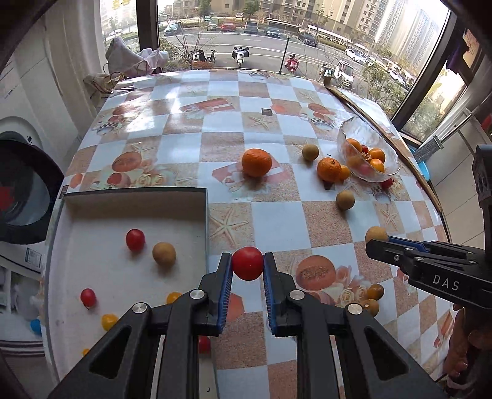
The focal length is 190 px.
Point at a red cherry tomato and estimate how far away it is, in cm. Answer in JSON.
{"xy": [246, 259], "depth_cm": 11.1}
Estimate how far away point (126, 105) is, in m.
0.303
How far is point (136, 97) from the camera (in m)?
0.316
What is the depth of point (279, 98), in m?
0.353
